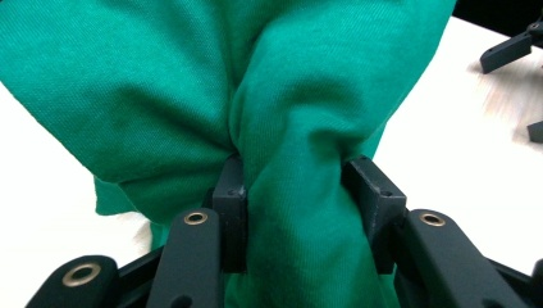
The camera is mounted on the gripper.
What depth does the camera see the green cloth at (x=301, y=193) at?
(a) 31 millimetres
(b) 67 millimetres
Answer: b
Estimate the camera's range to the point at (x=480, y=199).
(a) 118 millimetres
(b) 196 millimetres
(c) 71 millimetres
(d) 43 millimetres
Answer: b
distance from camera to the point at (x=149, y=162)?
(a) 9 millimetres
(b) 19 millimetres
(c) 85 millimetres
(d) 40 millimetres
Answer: c
